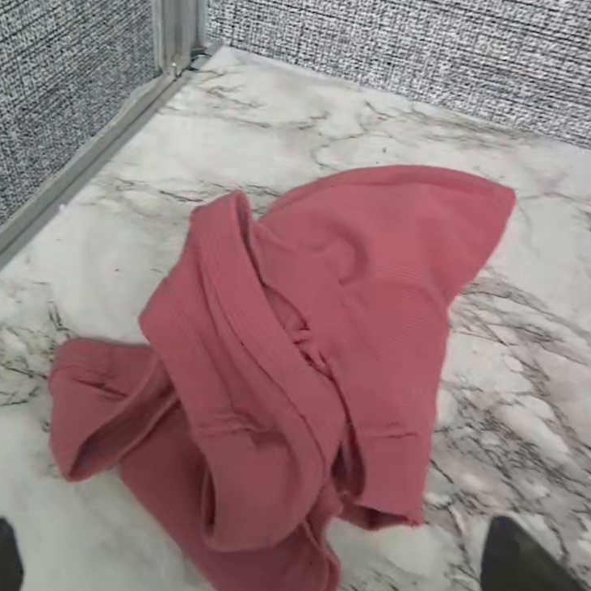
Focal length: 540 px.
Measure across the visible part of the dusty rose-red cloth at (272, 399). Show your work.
True size ≈ 22.6 cm
Endpoints: (159, 521), (479, 178)
Size in the image = √((479 - 159)² + (521 - 178)²) = 469 px
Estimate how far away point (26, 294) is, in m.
0.307
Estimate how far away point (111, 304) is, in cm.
30.7
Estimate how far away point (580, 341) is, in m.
0.311
